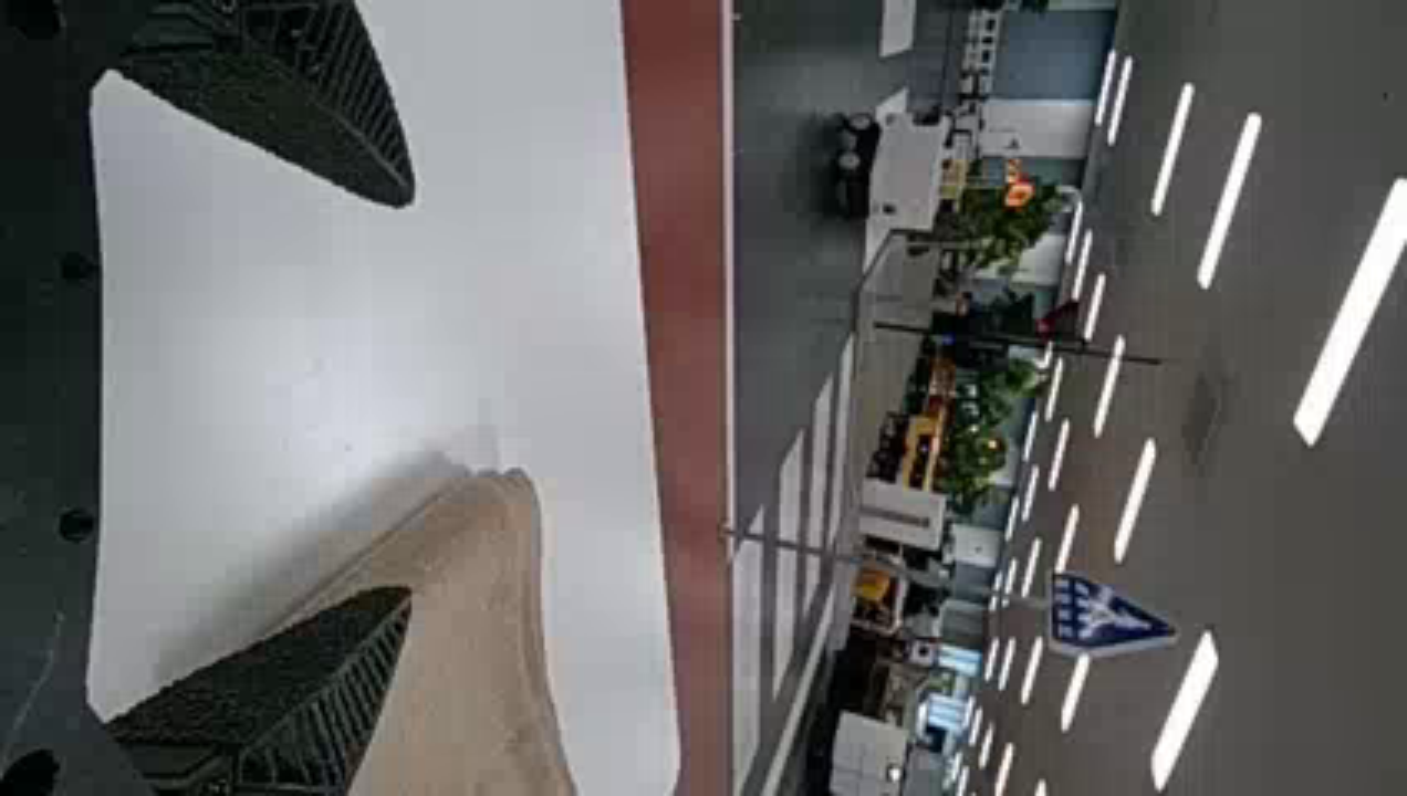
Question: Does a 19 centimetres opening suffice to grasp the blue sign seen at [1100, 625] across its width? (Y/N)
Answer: N.

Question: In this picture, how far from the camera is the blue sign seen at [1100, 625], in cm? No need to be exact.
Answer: 291 centimetres.

